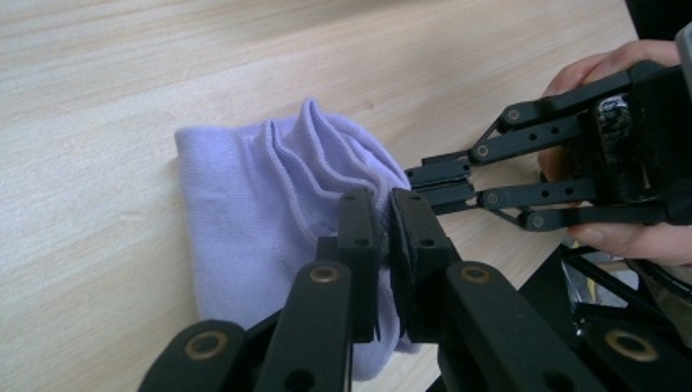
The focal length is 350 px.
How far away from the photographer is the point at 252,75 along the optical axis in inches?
6.47

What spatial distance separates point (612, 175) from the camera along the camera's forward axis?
13.0cm

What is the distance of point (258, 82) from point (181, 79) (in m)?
0.03

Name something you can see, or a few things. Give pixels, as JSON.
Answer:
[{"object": "cloth", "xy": [270, 213]}]

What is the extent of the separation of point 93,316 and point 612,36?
48.7 centimetres

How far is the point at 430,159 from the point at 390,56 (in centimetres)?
9.7

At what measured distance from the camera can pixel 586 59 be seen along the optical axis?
163mm

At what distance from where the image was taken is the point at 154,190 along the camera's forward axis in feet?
0.45

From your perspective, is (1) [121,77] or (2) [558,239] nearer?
(1) [121,77]

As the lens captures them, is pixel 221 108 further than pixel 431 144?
No

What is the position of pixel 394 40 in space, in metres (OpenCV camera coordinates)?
(0.030, -0.093, 0.210)

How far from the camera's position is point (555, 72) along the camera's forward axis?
29.9cm

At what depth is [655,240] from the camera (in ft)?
0.47

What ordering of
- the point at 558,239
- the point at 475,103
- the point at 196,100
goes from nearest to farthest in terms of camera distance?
the point at 196,100
the point at 475,103
the point at 558,239

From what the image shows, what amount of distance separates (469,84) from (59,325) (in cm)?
24.9

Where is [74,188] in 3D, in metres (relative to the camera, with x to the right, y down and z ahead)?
(-0.097, -0.002, 0.126)

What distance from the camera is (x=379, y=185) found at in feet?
0.37

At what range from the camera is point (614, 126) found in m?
0.13
